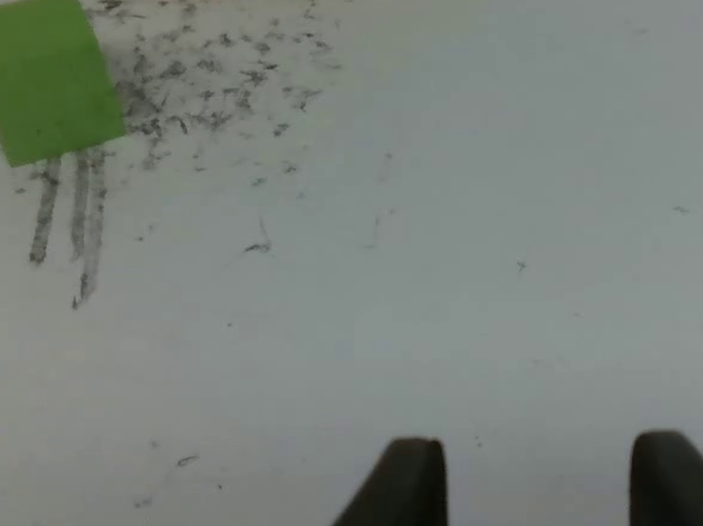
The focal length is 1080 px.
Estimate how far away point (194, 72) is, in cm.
36.2
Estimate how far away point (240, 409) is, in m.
0.261
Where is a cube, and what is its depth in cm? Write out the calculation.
Pixel: (40, 76)
Edge pixels: (17, 1), (67, 151)
Apparent span = sqrt((67 - 17)^2 + (151 - 1)^2) = 158 px
True span: about 4.6 cm
Depth = focal length * true span / apparent span = 1080 * 4.6 / 158 = 31.4 cm
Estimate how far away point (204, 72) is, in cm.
36.2
